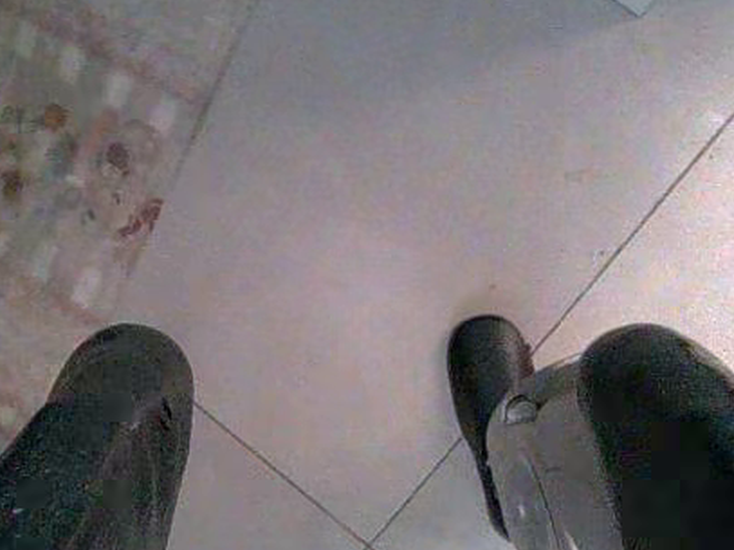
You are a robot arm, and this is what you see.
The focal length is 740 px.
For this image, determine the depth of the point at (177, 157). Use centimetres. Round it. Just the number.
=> 64
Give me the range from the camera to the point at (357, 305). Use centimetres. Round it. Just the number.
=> 62
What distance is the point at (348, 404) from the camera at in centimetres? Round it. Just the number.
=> 63
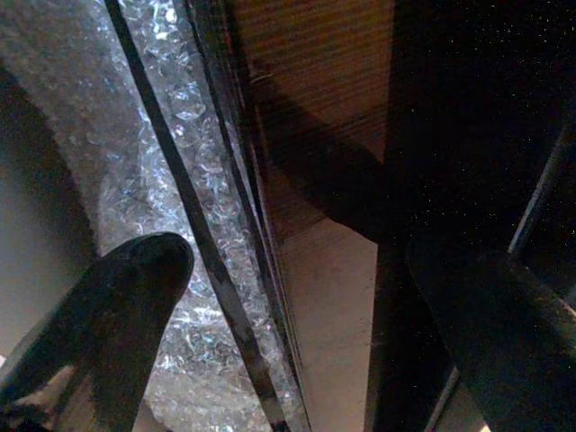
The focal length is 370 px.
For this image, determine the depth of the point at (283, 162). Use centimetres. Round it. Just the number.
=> 8
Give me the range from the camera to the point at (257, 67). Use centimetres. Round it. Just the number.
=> 7
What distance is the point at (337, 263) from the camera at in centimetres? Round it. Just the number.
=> 11
